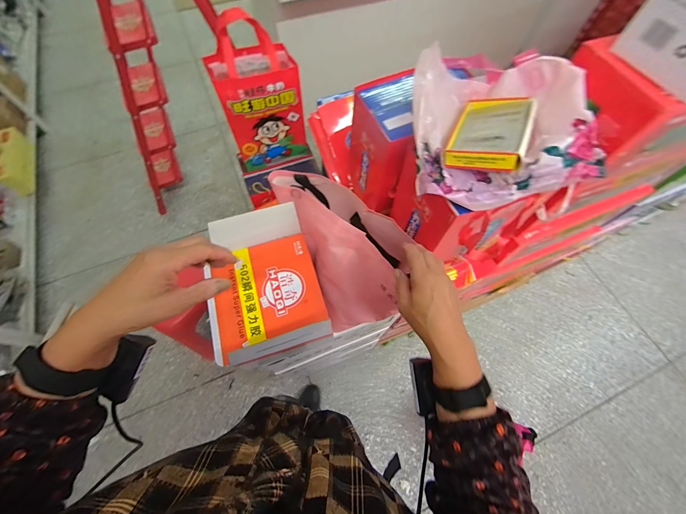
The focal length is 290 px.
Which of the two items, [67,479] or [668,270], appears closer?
[67,479]

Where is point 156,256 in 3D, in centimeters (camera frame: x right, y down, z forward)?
(-18.6, 0.0, 28.8)

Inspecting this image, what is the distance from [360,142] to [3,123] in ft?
7.62

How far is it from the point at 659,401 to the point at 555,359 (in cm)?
41.9

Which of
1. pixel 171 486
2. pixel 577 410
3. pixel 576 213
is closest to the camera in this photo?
pixel 171 486

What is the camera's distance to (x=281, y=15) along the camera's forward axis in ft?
4.46

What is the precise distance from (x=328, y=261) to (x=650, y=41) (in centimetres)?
54.8

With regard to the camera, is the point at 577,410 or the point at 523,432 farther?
the point at 577,410

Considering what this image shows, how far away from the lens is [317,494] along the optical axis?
0.26 meters

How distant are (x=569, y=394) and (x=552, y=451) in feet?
0.83

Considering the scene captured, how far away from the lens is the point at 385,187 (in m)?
0.60

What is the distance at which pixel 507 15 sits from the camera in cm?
190.2

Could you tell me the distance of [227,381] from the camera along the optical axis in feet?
4.24

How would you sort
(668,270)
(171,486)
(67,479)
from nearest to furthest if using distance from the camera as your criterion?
(171,486), (67,479), (668,270)

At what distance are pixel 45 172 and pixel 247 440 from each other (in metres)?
2.47

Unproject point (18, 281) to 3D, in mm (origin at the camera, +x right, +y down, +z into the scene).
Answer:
(-1435, 110, 1277)

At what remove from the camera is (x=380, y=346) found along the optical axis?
4.393 feet

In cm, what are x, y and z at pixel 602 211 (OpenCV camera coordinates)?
(64.4, -11.4, 72.0)

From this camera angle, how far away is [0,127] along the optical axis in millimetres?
1634

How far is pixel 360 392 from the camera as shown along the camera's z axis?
4.213 feet

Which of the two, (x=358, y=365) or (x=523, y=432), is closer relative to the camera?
(x=523, y=432)

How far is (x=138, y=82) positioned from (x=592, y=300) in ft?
7.94

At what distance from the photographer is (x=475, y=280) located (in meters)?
0.74
